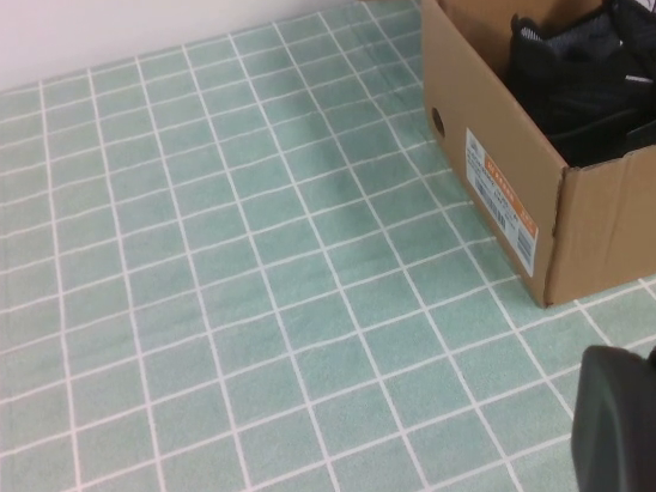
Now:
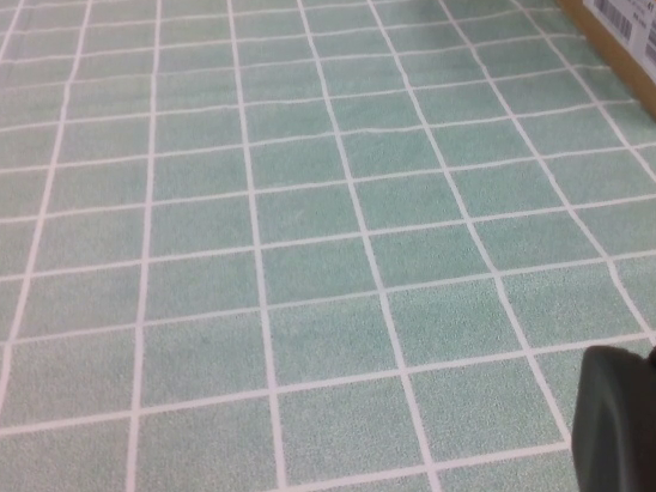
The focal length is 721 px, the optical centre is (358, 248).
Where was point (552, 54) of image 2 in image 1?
[449, 230]
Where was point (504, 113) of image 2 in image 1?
[418, 305]
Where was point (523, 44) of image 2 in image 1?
[425, 220]
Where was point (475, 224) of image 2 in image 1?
[409, 435]
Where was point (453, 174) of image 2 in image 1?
[386, 382]
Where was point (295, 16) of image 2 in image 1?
[234, 211]
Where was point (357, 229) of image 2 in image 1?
[321, 456]
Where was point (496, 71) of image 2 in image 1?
[407, 256]
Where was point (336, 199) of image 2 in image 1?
[301, 426]
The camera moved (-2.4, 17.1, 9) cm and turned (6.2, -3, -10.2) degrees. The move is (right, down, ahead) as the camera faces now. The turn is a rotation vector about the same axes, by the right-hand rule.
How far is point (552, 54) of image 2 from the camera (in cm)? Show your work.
Match in image 1: (449, 230)
Lens distortion: small
Corrected for the turn = (449, 230) rotated by (-6.2, 3, 10.2) degrees = (483, 328)
Disparity in y = 328 - 54 = 274 px
Pixels from centre = 328 - 248 = 80 px
Depth = (focal length * move down - pixels from centre * move ahead) / disparity = (721 * 17.1 - 80 * 9) / 274 = (12329.1 - 720) / 274 = 11609.1 / 274 = 42.4 cm
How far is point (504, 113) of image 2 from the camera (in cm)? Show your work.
Match in image 1: (418, 305)
Lens distortion: small
Corrected for the turn = (418, 305) rotated by (-6.2, 3, 10.2) degrees = (439, 398)
Disparity in y = 398 - 113 = 285 px
Pixels from centre = 398 - 248 = 150 px
Depth = (focal length * move down - pixels from centre * move ahead) / disparity = (721 * 17.1 - 150 * 9) / 285 = (12329.1 - 1350) / 285 = 10979.1 / 285 = 38.5 cm
